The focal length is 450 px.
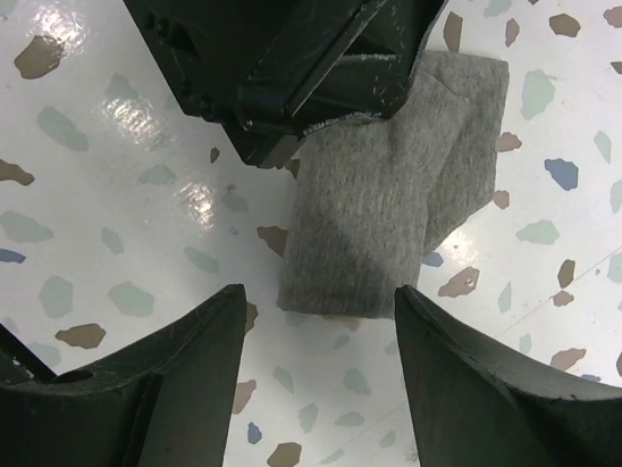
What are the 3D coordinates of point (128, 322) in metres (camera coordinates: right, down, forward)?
(-0.079, 0.039, 0.195)

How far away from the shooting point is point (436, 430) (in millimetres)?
98

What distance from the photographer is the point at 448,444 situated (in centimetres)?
8.9

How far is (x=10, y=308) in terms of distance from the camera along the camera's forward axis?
0.190 m

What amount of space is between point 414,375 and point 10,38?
184 millimetres

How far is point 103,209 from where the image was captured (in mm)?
183

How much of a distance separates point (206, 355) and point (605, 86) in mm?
195

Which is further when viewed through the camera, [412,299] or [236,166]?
[236,166]

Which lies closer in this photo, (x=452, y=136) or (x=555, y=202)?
(x=452, y=136)

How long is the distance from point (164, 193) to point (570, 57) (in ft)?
0.583

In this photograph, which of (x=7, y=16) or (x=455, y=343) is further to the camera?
(x=7, y=16)

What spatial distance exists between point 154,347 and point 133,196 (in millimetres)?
107

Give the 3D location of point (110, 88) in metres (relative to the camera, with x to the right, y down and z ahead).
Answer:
(-0.077, -0.056, 0.173)

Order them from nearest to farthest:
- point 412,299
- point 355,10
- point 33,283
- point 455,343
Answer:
point 355,10 → point 455,343 → point 412,299 → point 33,283

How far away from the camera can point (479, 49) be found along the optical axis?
0.590ft

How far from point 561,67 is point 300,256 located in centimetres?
13.5

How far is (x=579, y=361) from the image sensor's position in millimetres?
218

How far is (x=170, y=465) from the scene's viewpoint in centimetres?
8.0

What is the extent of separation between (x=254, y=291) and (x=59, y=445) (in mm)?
144

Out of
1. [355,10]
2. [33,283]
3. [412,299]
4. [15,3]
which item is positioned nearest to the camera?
[355,10]

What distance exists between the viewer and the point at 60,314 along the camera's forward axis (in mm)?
192

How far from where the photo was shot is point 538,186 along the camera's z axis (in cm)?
19.5

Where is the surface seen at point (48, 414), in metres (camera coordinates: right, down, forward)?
(-0.027, 0.019, 0.046)
